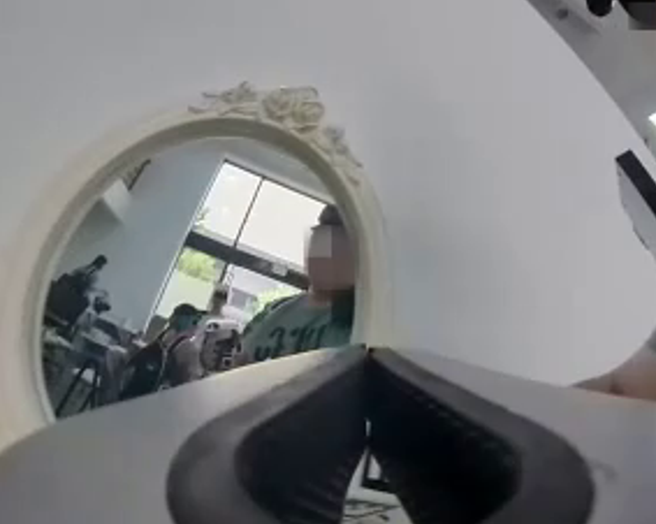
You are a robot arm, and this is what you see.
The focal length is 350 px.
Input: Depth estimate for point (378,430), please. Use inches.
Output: That's 4 in.
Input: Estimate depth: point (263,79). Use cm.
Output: Approximately 55 cm.
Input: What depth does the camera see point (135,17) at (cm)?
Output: I'd estimate 49 cm.
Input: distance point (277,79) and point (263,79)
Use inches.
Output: Estimated: 1 in.
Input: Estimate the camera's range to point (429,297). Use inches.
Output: Somewhere near 23 in.
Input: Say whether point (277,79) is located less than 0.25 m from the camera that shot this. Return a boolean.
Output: False
